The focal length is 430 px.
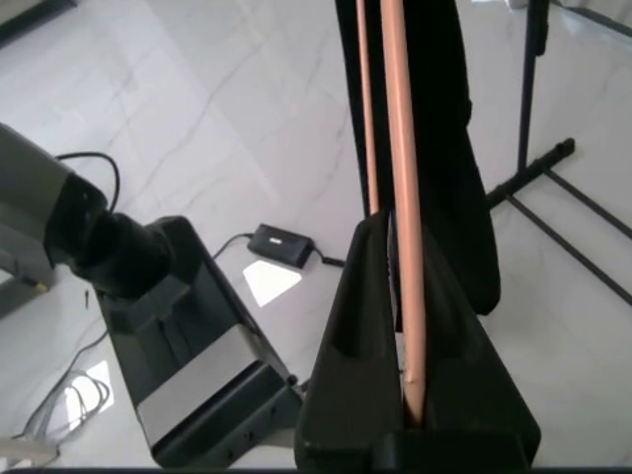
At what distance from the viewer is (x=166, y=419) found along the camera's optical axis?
444mm

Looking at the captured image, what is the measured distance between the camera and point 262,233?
4.633 feet

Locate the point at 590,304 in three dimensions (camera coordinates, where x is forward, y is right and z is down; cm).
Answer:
(100.1, 68.2, 16.9)

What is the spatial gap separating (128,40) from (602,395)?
289.9cm

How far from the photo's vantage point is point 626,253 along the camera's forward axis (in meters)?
1.03

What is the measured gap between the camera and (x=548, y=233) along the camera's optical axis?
3.699ft

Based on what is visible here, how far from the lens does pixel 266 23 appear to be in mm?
2169

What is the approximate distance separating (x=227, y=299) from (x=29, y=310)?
60.57 inches

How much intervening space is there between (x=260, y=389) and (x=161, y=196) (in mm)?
1474

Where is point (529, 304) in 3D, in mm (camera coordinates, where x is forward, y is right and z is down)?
(1054, 551, 175)

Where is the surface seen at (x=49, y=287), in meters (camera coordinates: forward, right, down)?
(1.688, -0.998, 0.192)

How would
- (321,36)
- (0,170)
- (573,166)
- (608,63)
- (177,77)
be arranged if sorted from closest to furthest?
(0,170)
(573,166)
(608,63)
(321,36)
(177,77)

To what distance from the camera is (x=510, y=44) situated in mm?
1564

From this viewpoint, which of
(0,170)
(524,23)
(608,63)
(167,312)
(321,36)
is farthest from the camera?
(321,36)

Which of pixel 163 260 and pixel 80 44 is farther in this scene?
pixel 80 44

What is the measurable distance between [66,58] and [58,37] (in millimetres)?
369

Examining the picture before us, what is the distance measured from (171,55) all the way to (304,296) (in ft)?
5.62

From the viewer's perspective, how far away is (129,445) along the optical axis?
4.062 feet

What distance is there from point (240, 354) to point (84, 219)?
20.6 cm

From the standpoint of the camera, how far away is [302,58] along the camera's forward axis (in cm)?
191.6

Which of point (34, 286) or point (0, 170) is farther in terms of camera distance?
point (34, 286)

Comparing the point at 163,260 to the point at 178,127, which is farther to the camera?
the point at 178,127

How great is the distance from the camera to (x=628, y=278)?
1.00 metres
